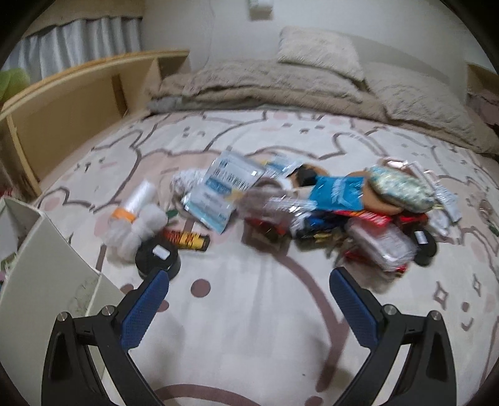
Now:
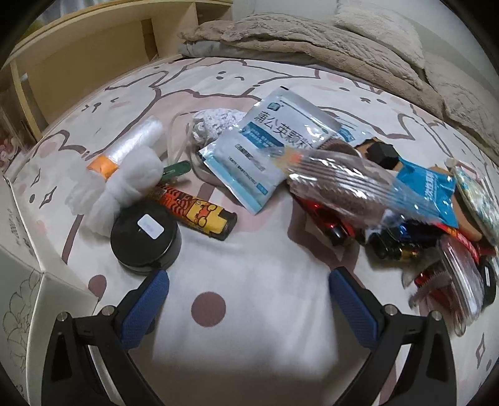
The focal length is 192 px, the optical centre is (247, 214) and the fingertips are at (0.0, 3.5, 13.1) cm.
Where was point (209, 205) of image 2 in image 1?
[191, 233]
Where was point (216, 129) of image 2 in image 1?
[190, 184]
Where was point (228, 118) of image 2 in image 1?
[196, 175]
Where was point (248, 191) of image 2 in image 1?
[214, 220]
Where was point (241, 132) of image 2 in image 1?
[205, 184]
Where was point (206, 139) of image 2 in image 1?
[184, 192]
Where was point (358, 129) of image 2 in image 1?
[291, 161]
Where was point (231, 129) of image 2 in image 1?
[199, 182]
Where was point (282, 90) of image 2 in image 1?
[227, 151]
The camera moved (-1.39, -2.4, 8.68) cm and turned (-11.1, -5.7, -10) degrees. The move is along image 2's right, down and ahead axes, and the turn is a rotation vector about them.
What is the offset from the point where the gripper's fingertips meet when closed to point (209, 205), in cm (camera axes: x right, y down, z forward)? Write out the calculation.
Same point in image 1: (191, 233)
Lens distortion: small
Without the rotation = (191, 233) rotated by (11.1, 5.7, 10) degrees = (212, 188)
Shift in y = 188 - 205 = -17 px
Pixels from centre = 188 - 214 = -26 px
Depth = (focal length · move down - pixels from centre · move ahead) / shift = (192 · (-2.4) - (-26) · 8.68) / (-17) = (-460.8 - (-225.68)) / (-17) = -235.12 / (-17) = 13.8 cm
Right of the camera = (x - centre x) · depth / focal length = (209 - 247) · 13.8 / 192 = -2.7 cm
Down from the camera = (y - centre y) · depth / focal length = (205 - 214) · 13.8 / 192 = -0.6 cm
From the fingertips = (right, down, depth) - fingertips = (-2.7, -0.6, 13.8) - (0.0, 3.5, 13.1) = (-2.7, -4.1, 0.7) cm
Between the fingers? no
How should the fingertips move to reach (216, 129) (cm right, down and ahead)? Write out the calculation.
Same point in image 1: (190, 184)
Lens distortion: small
Without the rotation = (190, 184) rotated by (11.1, 5.7, 10) degrees = (217, 137)
Shift in y = 137 - 129 = 8 px, too small to triangulate
Depth by eye ≈ 14.8 cm
Right of the camera ≈ -2.6 cm
Down from the camera ≈ -7.0 cm
From the fingertips = (right, down, depth) - fingertips = (-2.6, -7.0, 14.8) - (0.0, 3.5, 13.1) = (-2.6, -10.5, 1.7) cm
Between the fingers? no
